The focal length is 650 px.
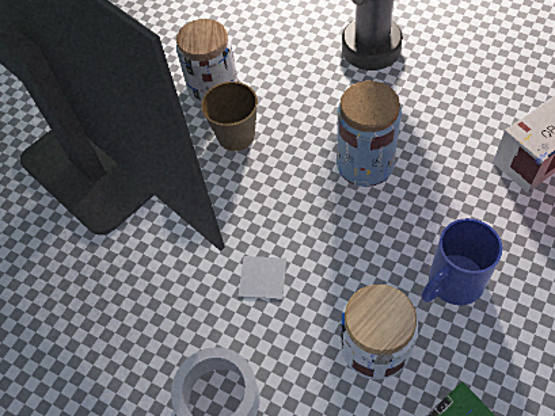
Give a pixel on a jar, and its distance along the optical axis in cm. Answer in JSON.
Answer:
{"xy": [205, 56], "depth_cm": 95.5}

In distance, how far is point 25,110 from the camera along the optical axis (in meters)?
1.08

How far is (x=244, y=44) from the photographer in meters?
1.12

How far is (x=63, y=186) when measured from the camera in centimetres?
98.5

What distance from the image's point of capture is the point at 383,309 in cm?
74.9

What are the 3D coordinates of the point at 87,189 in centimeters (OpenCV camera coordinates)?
(-28.7, -2.9, 97.9)

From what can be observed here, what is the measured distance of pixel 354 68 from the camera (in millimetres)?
1075

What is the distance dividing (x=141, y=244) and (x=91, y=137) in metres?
0.17

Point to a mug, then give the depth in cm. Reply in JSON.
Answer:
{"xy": [466, 252], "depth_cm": 87.4}

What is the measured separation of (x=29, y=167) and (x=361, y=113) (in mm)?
525

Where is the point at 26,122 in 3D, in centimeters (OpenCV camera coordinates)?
(-41.3, -14.1, 106.7)

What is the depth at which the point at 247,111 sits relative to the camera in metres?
1.00

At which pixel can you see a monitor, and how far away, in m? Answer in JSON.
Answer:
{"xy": [60, 61], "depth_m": 0.740}

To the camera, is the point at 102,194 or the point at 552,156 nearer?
the point at 552,156

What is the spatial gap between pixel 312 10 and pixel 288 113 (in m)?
0.24

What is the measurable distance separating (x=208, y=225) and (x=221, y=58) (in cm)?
31.8

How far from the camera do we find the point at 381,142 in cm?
86.1

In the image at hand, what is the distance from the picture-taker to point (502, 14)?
1.11m
